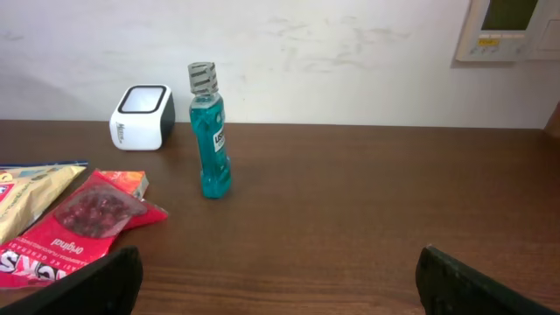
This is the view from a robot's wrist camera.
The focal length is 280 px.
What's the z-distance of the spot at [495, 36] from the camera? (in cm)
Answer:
Looks like 52.2 cm.
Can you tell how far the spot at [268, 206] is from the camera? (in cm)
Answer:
The depth is 38.3 cm.
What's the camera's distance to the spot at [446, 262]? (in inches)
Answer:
It's 3.1 in away.
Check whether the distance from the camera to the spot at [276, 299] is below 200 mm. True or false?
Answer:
false
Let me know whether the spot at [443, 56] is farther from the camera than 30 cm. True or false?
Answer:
true
